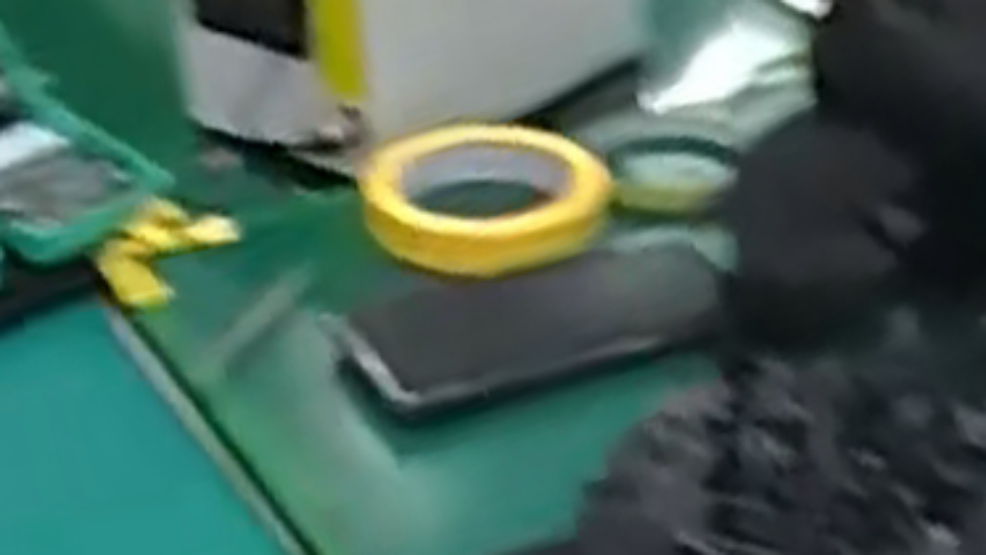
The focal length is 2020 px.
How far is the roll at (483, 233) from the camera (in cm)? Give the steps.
Opposite edges: (362, 215), (612, 184)
True size: about 11.0 cm
Size in the image = sqrt((612 - 362)^2 + (215 - 184)^2) = 252 px
Depth = focal length * true size / size in the image = 2020 * 11.0 / 252 = 88.2 cm
